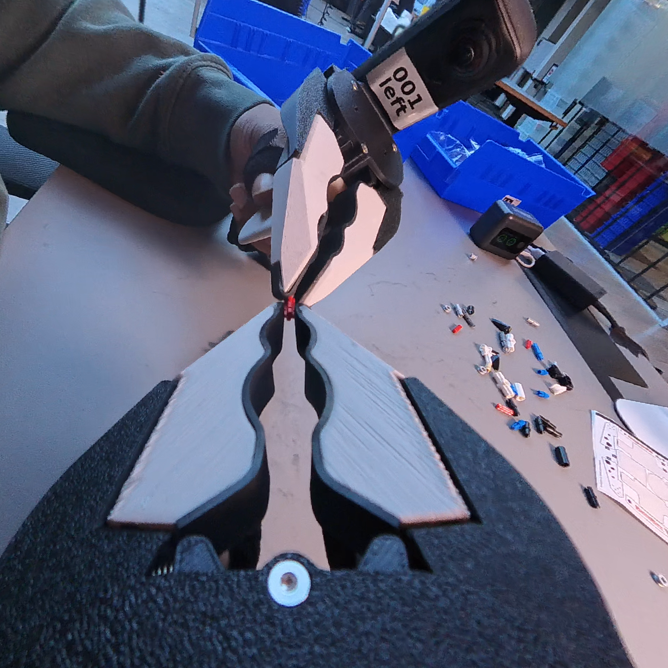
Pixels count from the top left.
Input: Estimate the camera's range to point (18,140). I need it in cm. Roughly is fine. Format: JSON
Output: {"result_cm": 26}
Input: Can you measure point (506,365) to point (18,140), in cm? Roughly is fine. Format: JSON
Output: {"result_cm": 46}
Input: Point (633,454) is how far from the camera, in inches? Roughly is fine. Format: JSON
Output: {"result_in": 15}
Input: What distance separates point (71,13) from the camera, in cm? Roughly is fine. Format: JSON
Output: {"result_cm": 22}
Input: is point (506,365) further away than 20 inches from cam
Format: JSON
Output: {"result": false}
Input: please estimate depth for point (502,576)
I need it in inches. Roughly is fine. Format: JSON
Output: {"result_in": 2}
